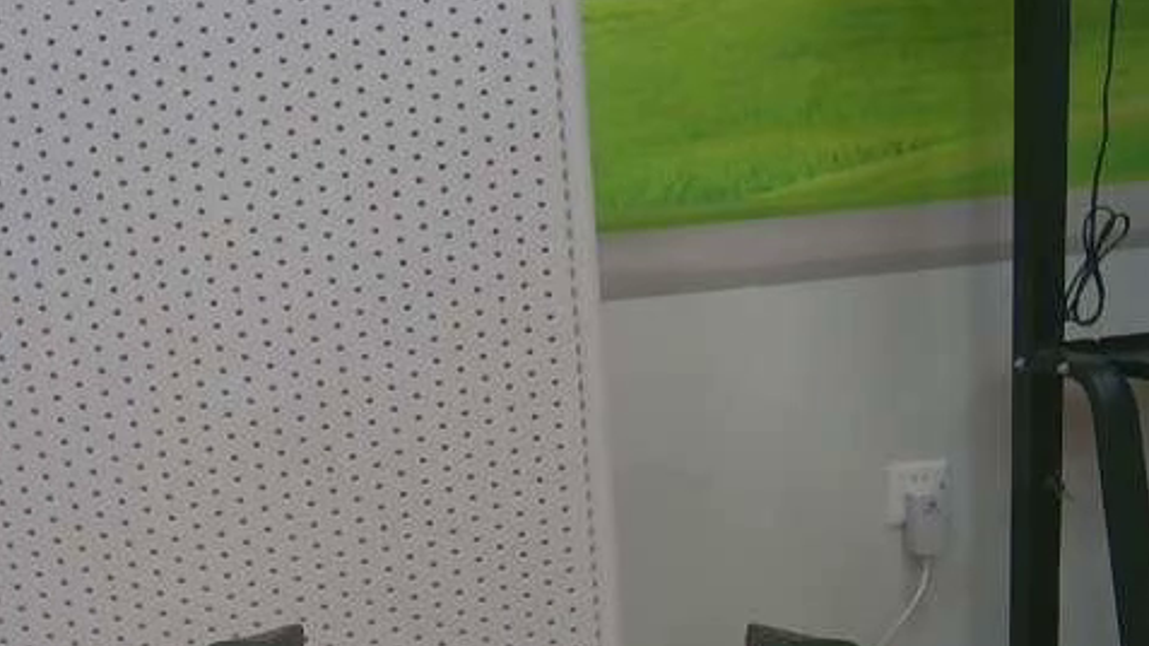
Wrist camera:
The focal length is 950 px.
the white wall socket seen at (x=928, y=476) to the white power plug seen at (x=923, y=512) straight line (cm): 5.2
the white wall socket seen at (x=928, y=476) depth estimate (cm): 128.8
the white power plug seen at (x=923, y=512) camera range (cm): 127.2
